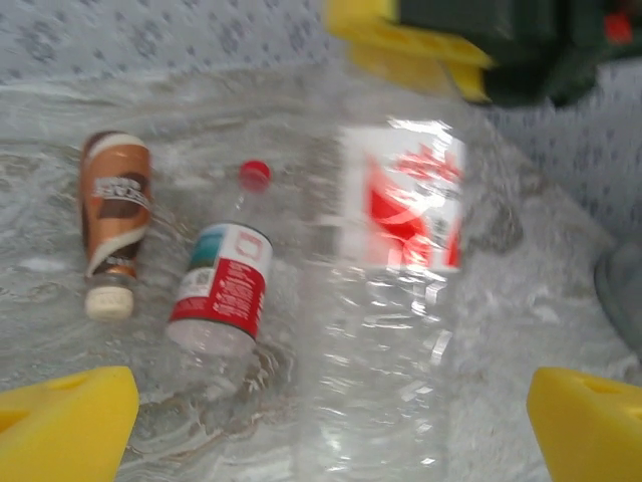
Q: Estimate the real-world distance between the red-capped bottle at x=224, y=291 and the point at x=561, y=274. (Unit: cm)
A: 42.1 cm or so.
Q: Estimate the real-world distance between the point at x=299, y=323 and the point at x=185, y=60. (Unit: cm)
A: 41.7 cm or so.
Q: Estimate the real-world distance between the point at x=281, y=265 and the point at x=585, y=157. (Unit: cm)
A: 55.6 cm or so.
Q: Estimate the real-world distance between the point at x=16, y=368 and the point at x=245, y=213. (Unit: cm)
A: 22.7 cm or so.
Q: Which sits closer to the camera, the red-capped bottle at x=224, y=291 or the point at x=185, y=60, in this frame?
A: The red-capped bottle at x=224, y=291.
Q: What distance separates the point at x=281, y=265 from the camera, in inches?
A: The camera is 15.3 in from the point at x=281, y=265.
